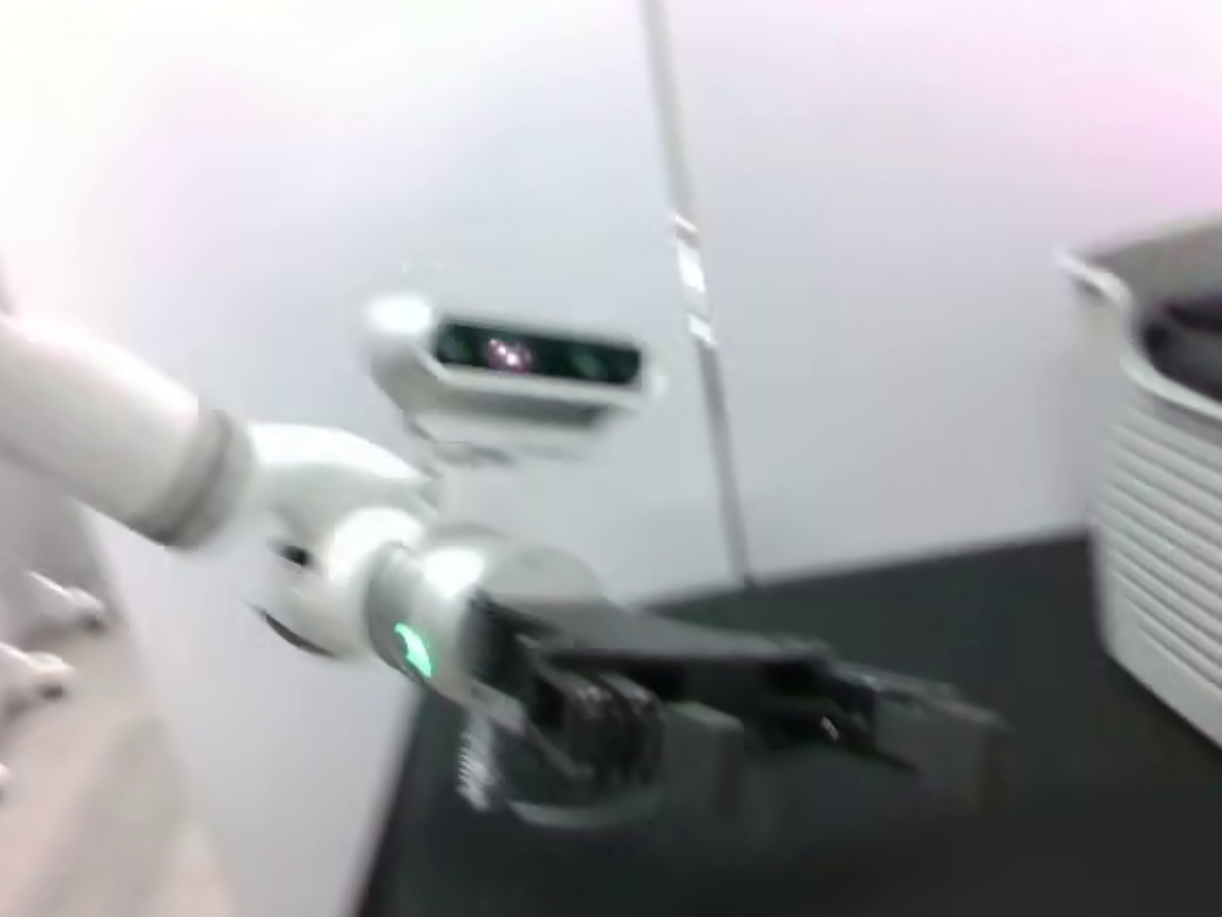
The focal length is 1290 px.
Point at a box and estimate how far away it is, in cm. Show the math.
Position in the image: (1156, 472)
Edges: (1144, 239), (1144, 683)
Span in pixels = 683 − 239 = 444 px
Physical span ≈ 20.1 cm
Depth = focal length × physical span / span in pixels = 1290 × 20.1 / 444 = 58.4 cm
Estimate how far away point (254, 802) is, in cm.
87.6
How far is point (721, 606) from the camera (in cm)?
74.7
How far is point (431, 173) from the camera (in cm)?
70.3
